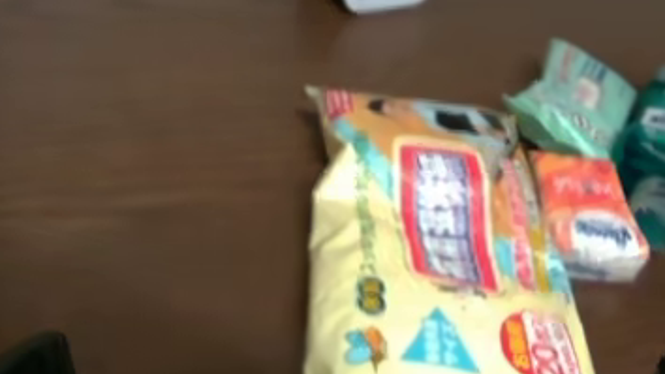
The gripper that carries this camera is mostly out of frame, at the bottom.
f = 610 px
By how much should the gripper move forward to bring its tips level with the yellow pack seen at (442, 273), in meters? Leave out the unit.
0.150
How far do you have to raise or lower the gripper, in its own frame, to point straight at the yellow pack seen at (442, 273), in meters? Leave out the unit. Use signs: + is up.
-0.096
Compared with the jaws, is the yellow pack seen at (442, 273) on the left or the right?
right
